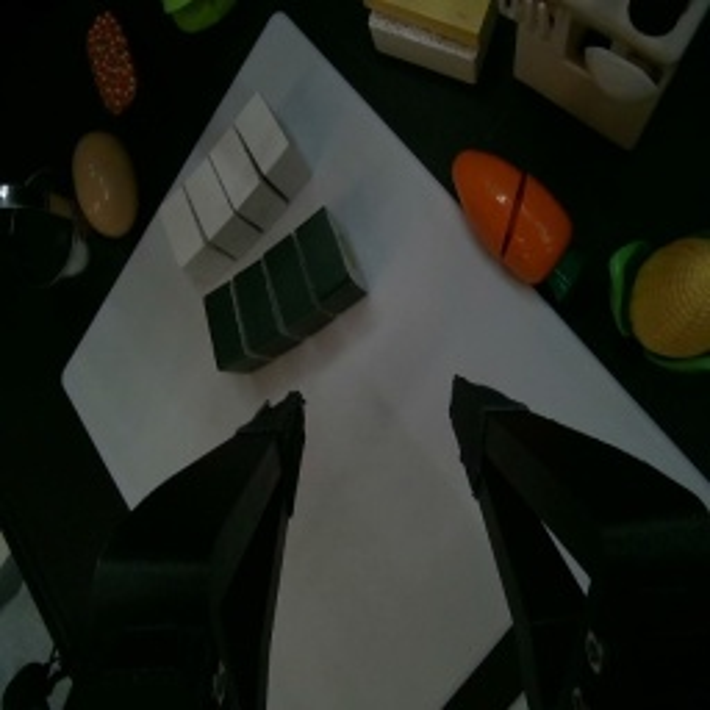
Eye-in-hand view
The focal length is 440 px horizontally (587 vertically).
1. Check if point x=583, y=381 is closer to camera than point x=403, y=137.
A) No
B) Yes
B)
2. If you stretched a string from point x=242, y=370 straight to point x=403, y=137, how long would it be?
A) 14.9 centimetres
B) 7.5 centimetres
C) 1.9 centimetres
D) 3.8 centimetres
A)
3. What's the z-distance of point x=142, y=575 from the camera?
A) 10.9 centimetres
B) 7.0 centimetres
B)
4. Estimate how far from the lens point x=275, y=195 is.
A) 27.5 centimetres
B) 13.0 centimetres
A)
